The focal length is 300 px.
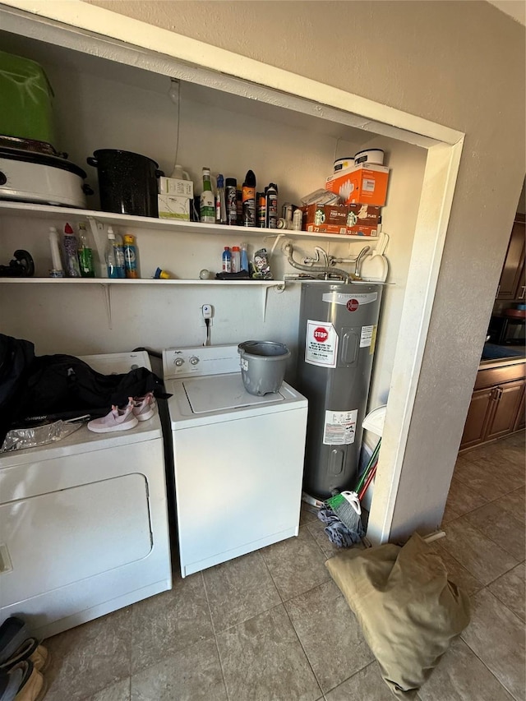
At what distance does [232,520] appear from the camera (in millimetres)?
1469

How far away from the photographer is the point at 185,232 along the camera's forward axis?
65.1 inches

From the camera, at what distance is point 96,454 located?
3.62ft

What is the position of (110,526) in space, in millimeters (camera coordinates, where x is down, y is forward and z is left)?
(713, 1195, 618)

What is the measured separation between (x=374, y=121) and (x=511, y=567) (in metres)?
2.25

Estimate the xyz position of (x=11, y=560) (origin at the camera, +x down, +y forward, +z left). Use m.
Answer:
(0.76, 1.07, 0.92)

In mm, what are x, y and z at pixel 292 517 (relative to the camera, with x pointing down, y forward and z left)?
(929, 1644, -163)

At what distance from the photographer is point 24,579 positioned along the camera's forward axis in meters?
1.11

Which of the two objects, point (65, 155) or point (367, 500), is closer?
point (65, 155)

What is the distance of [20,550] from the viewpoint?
3.52ft

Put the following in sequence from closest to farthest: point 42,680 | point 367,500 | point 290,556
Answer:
1. point 42,680
2. point 290,556
3. point 367,500

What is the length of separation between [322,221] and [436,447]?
1.36 metres

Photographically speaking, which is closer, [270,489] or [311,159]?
[270,489]

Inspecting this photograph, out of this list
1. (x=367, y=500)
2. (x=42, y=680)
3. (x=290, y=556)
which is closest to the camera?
(x=42, y=680)

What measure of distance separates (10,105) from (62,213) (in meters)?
0.37

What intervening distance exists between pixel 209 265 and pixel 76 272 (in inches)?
26.9

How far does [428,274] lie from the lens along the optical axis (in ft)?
3.85

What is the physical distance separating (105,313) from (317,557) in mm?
1754

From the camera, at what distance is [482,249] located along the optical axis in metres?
1.24

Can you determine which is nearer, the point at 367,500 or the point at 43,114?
the point at 43,114

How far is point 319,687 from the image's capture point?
3.62 feet

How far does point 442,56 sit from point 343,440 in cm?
175

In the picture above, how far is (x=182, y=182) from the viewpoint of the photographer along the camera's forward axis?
1427mm
